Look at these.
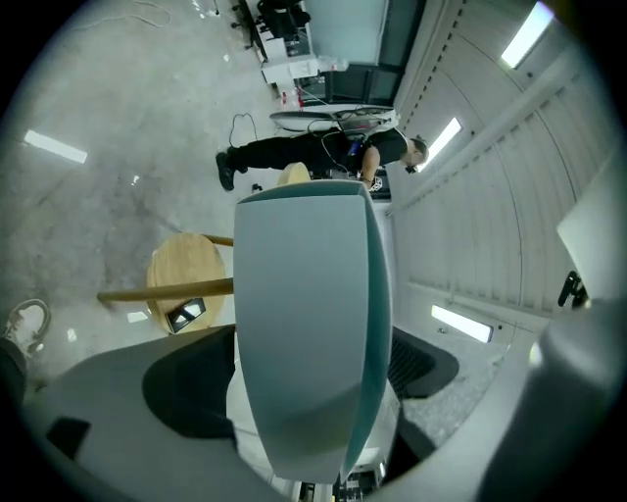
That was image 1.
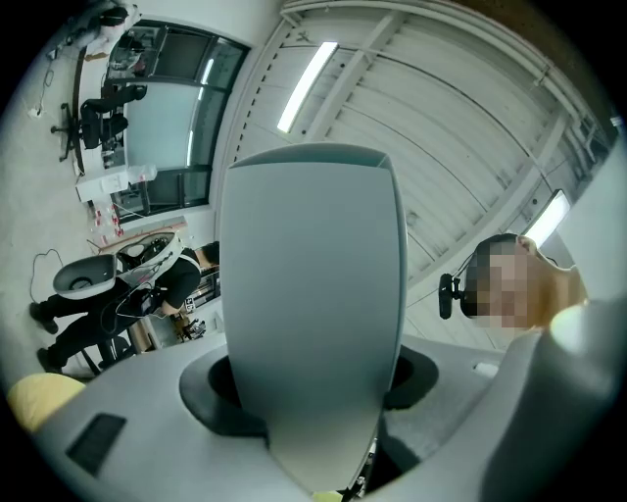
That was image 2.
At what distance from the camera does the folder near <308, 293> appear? ~0.06 meters.
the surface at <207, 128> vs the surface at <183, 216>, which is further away The surface at <183, 216>.
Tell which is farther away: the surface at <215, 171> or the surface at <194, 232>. The surface at <194, 232>.
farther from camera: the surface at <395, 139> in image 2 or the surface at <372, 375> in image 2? The surface at <395, 139> in image 2.
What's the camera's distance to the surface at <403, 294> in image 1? ~3.74 meters.
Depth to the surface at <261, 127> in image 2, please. ~2.13 meters.
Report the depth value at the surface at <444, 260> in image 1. ~2.21 meters.
